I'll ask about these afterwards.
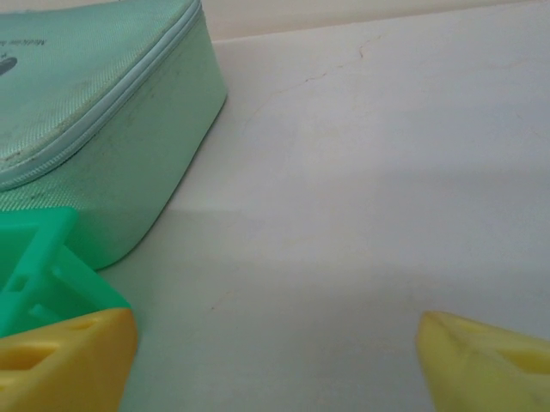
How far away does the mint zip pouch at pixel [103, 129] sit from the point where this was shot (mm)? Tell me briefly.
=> I'd say 175 mm.
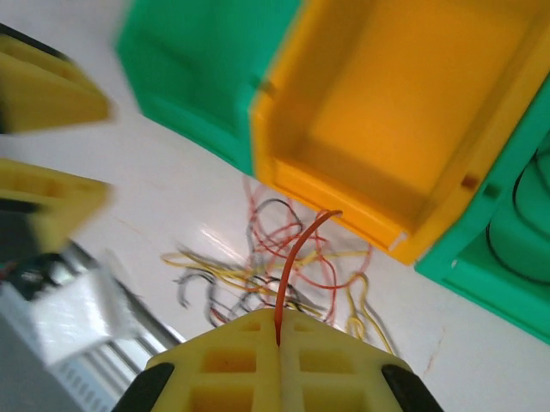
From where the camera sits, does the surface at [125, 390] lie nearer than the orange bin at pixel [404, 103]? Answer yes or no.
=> No
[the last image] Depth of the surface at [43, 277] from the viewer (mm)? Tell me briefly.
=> It's about 366 mm away.
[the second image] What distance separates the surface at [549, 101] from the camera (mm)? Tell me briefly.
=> 145 mm from the camera.
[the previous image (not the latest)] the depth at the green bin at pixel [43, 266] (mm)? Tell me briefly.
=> I'd say 119 mm.
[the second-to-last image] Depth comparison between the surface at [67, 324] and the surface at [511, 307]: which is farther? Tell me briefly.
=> The surface at [511, 307] sits farther back.
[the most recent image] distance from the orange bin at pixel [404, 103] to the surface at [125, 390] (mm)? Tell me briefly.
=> That's roughly 366 mm.
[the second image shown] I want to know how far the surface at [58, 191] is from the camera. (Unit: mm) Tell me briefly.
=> Looks like 151 mm.
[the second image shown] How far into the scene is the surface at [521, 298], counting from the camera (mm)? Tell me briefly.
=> Roughly 179 mm.
